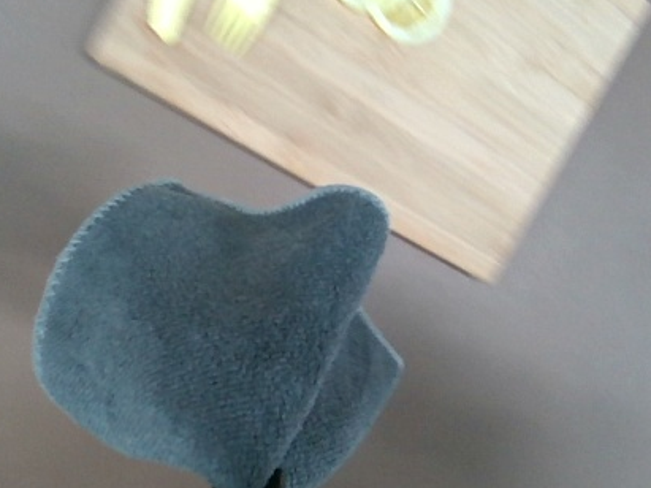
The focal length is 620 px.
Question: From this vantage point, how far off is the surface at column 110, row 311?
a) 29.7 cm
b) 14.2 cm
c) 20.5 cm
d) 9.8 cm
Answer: b

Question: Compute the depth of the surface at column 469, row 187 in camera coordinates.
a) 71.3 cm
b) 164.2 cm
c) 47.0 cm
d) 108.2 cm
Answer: c

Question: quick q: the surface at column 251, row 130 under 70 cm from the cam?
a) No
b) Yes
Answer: b

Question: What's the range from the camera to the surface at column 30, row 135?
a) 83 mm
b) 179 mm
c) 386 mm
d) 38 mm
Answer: c

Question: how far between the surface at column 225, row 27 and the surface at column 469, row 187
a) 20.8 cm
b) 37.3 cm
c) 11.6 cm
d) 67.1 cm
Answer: a

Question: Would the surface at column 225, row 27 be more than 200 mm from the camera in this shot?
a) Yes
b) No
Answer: a

